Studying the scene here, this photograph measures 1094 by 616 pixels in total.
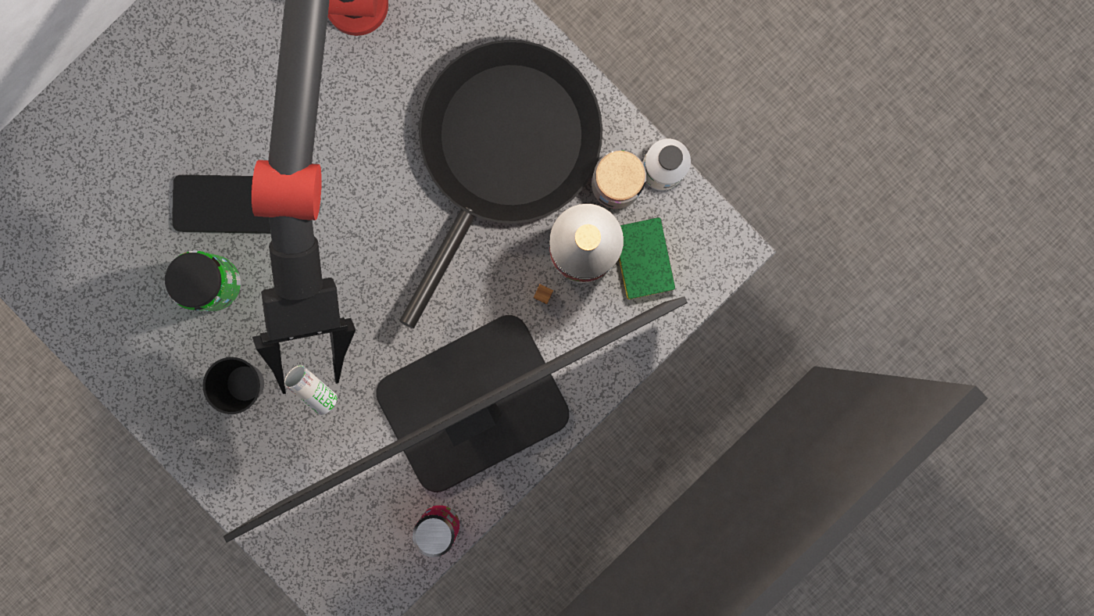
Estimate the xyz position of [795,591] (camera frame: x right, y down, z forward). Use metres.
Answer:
(0.448, 0.510, 3.212)

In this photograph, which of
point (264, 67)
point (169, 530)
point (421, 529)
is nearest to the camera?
point (421, 529)

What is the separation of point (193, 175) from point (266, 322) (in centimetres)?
35.4

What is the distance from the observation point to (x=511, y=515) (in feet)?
10.545

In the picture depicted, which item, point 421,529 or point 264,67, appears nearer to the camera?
point 421,529

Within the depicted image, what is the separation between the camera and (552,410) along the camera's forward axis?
2.355 metres

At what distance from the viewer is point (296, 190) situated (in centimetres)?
198.1

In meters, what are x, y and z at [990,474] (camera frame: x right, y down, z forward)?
(0.799, 0.301, 3.215)

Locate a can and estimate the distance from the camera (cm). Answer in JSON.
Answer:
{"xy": [436, 531], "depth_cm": 222.9}

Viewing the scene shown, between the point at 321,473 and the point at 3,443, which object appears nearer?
the point at 321,473

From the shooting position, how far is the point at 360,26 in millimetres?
2337

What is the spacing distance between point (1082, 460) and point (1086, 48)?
2.444ft

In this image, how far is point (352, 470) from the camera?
6.293 feet

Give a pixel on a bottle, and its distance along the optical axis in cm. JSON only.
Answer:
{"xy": [666, 164], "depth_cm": 220.6}

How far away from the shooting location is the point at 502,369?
7.728ft

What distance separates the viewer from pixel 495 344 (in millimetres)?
2356

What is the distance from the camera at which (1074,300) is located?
3219 mm

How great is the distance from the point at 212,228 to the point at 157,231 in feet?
0.245

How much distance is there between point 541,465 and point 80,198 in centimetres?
70.7
